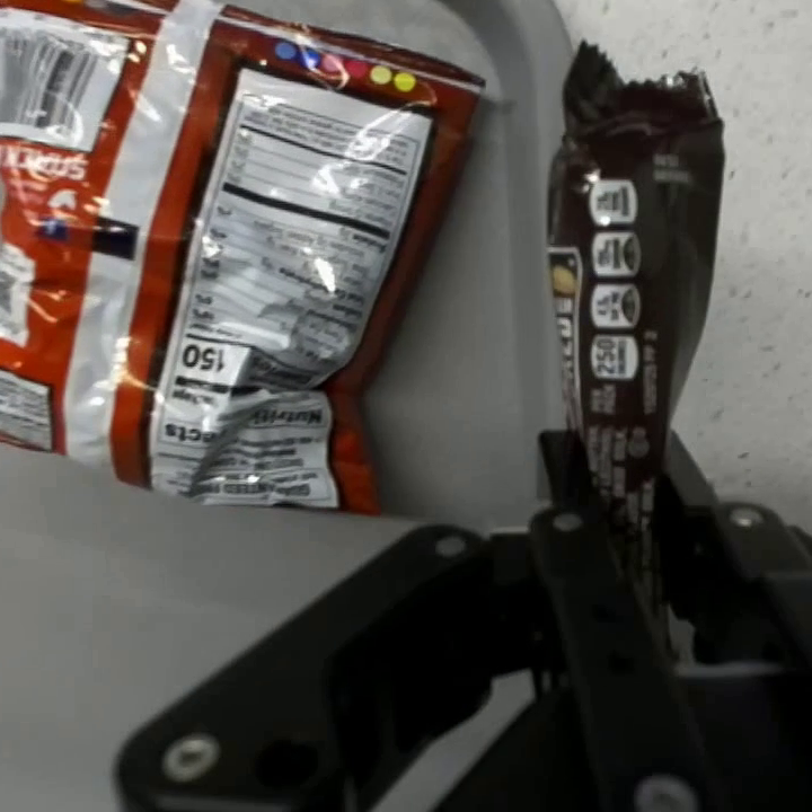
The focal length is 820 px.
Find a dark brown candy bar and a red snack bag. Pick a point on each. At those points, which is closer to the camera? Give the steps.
Dark brown candy bar: pixel (636, 178), depth ≈ 12.3 cm
Red snack bag: pixel (224, 144), depth ≈ 21.1 cm
Depths: 12.3 < 21.1
Closer: dark brown candy bar
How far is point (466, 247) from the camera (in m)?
0.250
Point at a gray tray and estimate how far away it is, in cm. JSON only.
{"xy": [19, 596], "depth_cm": 28.7}
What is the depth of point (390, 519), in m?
0.273
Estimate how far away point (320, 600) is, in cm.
10.7
